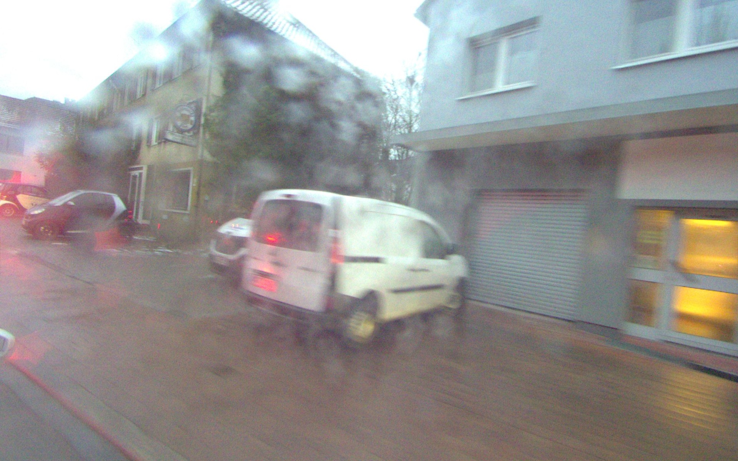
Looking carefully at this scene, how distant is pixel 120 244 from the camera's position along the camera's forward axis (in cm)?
1179

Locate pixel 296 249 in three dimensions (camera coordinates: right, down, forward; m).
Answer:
(-0.85, 0.09, 4.35)

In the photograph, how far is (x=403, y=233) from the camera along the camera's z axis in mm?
5116

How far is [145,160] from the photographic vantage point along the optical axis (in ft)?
57.6

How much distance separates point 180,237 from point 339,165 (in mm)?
7018

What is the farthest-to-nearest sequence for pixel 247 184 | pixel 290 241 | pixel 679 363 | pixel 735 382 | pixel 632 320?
pixel 247 184 > pixel 632 320 > pixel 679 363 > pixel 735 382 > pixel 290 241

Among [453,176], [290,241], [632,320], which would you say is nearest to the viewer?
[290,241]

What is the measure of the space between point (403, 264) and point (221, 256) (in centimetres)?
374

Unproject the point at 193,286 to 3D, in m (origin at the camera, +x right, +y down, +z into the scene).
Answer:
(-3.23, 0.80, 6.92)

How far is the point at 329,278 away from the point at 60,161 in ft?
58.9

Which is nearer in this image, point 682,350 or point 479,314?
point 682,350

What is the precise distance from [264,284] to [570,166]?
5477 millimetres

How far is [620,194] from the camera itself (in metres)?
6.14

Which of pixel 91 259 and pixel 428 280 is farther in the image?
pixel 91 259

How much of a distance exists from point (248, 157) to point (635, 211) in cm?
1190

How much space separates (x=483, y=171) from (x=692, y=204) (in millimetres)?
3348

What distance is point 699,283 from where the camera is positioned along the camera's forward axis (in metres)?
5.55

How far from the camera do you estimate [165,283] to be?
697cm

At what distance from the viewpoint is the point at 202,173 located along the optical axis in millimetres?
13053

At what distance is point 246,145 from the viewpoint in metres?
13.7

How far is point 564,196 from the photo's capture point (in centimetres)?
701

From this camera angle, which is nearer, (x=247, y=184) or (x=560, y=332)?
(x=560, y=332)

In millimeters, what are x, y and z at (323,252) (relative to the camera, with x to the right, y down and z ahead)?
(-517, 125, 4140)
